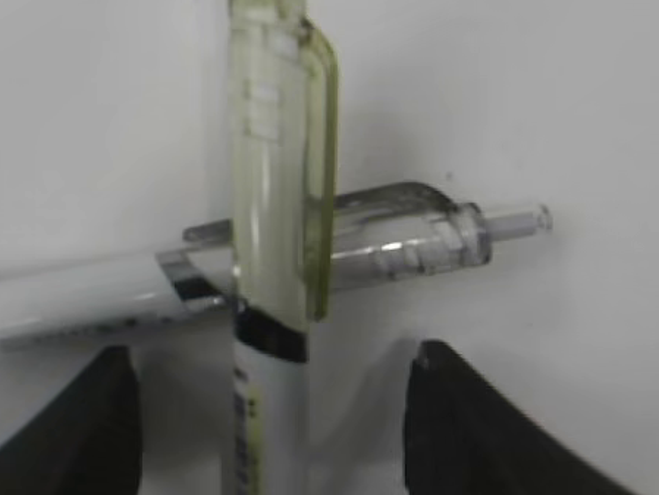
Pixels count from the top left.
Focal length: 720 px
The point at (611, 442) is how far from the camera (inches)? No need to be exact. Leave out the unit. 5
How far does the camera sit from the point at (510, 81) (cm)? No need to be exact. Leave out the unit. 13
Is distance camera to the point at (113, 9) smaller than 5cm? No.
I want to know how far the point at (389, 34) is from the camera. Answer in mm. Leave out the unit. 122
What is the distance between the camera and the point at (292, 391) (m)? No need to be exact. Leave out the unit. 0.11
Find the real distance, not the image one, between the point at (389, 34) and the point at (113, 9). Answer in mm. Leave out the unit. 46
